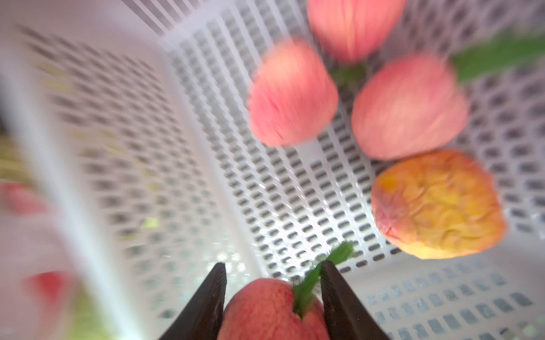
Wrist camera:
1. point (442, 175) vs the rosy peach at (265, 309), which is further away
Point (442, 175)
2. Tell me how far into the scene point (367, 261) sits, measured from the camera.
180 millimetres
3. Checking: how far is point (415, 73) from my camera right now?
104 millimetres
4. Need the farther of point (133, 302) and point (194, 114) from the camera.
Point (194, 114)
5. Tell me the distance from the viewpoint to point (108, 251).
105 millimetres
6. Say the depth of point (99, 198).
109 millimetres
